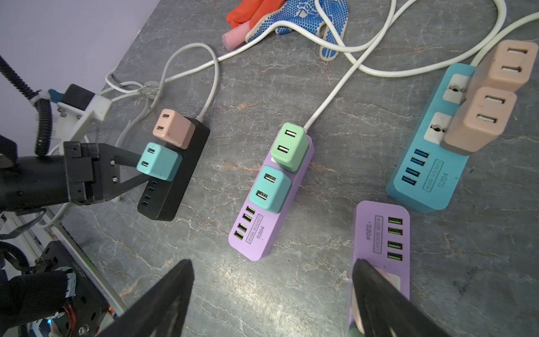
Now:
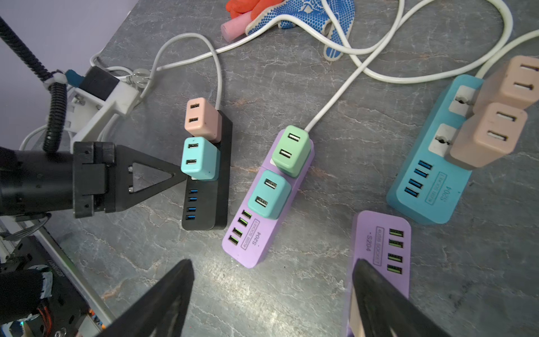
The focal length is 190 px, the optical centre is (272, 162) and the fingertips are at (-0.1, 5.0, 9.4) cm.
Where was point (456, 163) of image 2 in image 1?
[451, 149]
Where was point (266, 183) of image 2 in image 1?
[266, 178]
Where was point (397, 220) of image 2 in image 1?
[396, 208]
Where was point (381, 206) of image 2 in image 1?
[381, 197]
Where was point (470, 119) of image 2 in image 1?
[462, 105]
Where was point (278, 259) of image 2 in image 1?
[282, 253]
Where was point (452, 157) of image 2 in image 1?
[447, 144]
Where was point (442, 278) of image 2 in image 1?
[446, 265]
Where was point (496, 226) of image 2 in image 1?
[499, 211]
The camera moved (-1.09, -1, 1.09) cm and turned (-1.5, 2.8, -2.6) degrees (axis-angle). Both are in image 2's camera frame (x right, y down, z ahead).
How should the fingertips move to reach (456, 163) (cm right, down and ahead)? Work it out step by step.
Same point in image 1: (451, 149)
Lens distortion: small
With the camera's turn undone = (451, 149) rotated by (1.5, -2.8, 2.6) degrees = (435, 152)
Shift in x = 435 − 456 = -21 px
Pixels from centre = 435 − 272 = 163 px
Depth = (focal length × move right − pixels from centre × move ahead) ÷ shift = (190 × (-1.09) − 163 × 1.09) ÷ (-21) = (-207.1 − 177.67) ÷ (-21) = -384.77 ÷ (-21) = 18.3 cm
Right of the camera = (x − centre x) × depth ÷ focal length = (456 − 272) × 18.3 ÷ 190 = 17.7 cm
Down from the camera = (y − centre y) × depth ÷ focal length = (163 − 162) × 18.3 ÷ 190 = 0.1 cm
From the fingertips = (right, down, depth) − fingertips = (17.7, 0.1, 18.3) − (-0.1, 5.0, 9.4) = (17.8, -4.9, 8.9) cm
Between the fingers? no
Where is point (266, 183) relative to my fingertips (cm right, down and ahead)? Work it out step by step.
Same point in image 1: (266, 178)
Lens distortion: small
With the camera's turn undone = (266, 178) rotated by (1.5, -2.8, 2.6) degrees = (256, 173)
Shift in x = 256 − 266 = -10 px
Pixels from centre = 256 − 272 = -16 px
Depth = (focal length × move right − pixels from centre × move ahead) ÷ shift = (190 × (-1.09) − (-16) × 1.09) ÷ (-10) = (-207.1 − (-17.44)) ÷ (-10) = -189.66 ÷ (-10) = 19.0 cm
Right of the camera = (x − centre x) × depth ÷ focal length = (266 − 272) × 19.0 ÷ 190 = -0.6 cm
Down from the camera = (y − centre y) × depth ÷ focal length = (183 − 162) × 19.0 ÷ 190 = 2.1 cm
From the fingertips = (right, down, depth) − fingertips = (-0.6, 2.1, 19.0) − (-0.1, 5.0, 9.4) = (-0.5, -2.9, 9.6) cm
Between the fingers? no
